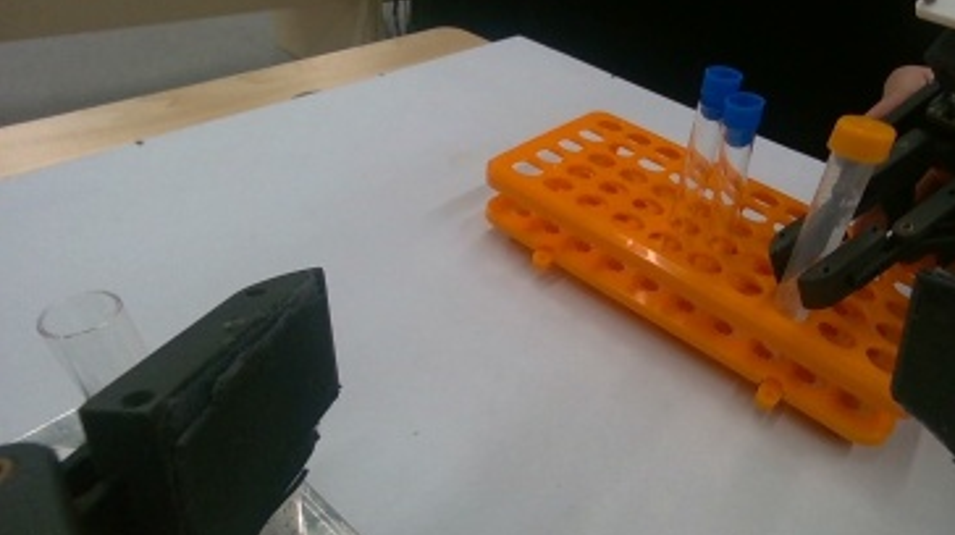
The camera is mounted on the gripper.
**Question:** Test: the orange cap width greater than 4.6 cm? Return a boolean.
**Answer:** false

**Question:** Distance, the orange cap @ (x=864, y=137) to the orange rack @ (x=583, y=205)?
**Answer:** about 14.2 cm

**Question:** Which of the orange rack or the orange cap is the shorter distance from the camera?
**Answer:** the orange cap

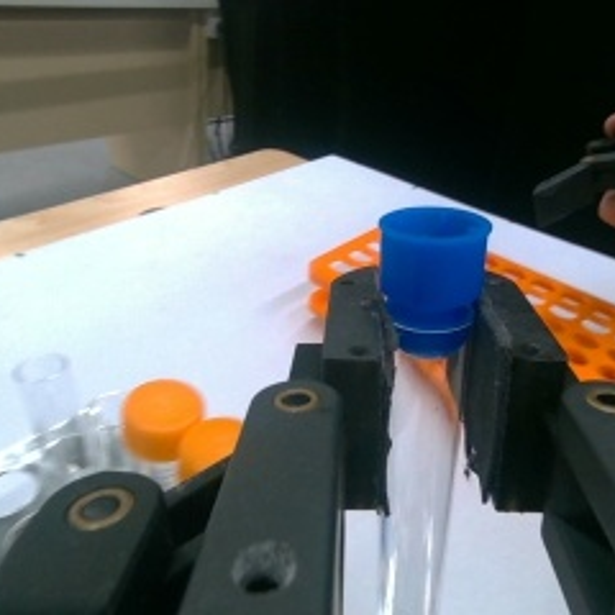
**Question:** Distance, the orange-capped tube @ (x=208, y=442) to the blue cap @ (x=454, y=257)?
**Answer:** about 8.1 cm

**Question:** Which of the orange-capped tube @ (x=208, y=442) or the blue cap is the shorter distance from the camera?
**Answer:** the blue cap

